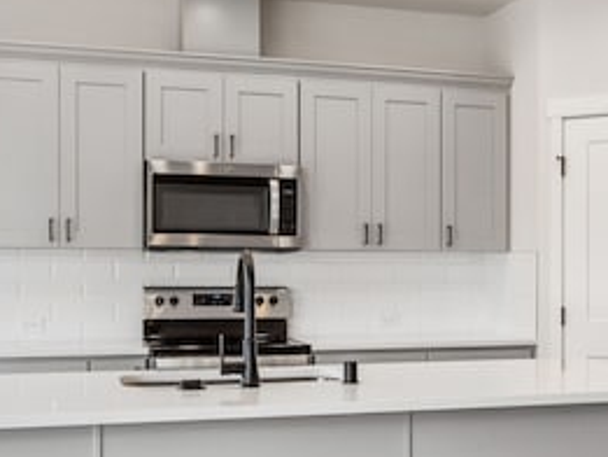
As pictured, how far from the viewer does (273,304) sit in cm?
498

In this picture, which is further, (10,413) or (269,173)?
(269,173)

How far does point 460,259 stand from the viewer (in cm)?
533

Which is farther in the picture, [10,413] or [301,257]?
[301,257]

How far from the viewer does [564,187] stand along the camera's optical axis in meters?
4.65

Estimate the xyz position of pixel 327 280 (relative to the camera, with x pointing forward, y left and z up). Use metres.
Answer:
(5.15, -0.13, -0.29)

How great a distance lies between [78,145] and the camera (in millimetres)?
4597

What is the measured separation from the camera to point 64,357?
4.26 meters

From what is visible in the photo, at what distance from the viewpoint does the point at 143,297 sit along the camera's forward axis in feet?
16.1

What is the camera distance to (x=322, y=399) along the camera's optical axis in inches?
98.6

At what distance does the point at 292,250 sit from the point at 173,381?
6.48ft

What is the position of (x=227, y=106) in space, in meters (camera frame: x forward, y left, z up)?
(4.76, 0.38, 0.61)

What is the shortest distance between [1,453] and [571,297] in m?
3.05

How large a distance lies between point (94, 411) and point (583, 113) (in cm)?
314

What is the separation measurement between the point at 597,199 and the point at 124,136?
2358 millimetres

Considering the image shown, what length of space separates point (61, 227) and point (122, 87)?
2.42 ft

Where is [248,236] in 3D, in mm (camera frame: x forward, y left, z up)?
(4695, 273, -44)

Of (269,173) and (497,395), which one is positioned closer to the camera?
(497,395)

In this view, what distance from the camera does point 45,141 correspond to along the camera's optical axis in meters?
4.56

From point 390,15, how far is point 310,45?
0.51 metres

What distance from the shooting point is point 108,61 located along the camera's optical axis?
4.64 meters
